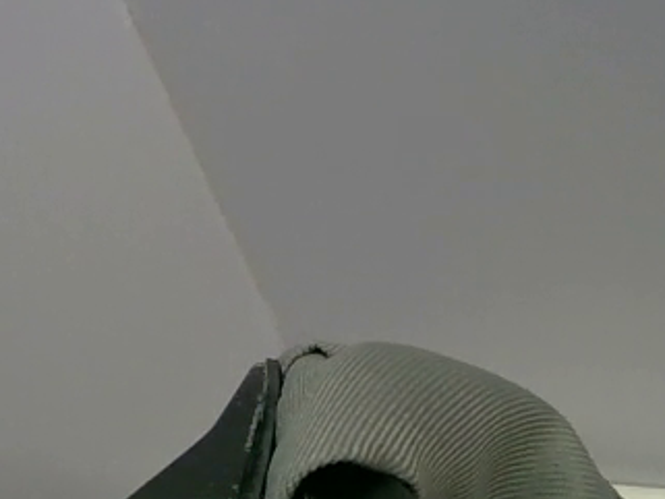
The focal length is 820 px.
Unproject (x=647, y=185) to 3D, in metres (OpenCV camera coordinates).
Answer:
(0.207, -0.042, 0.541)

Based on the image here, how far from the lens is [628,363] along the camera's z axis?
64.9 cm

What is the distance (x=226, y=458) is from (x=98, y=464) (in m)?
0.449

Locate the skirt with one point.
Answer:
(431,437)

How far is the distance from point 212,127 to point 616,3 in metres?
0.293

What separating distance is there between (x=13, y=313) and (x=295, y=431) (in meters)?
0.383

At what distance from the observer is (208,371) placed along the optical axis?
0.639 m

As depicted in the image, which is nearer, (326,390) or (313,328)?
(326,390)

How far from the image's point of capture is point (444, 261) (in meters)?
0.636

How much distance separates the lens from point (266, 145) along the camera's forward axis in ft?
2.003

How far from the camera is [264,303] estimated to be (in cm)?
72.9

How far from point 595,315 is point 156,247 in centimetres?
33.5

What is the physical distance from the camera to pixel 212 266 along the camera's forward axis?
2.139 feet

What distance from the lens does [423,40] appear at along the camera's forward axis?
1.706ft

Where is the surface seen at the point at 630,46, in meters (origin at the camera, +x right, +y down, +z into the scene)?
(0.175, -0.119, 0.485)

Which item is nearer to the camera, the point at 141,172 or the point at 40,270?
the point at 40,270

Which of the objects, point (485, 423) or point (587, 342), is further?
point (587, 342)

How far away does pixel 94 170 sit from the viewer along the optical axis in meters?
0.518
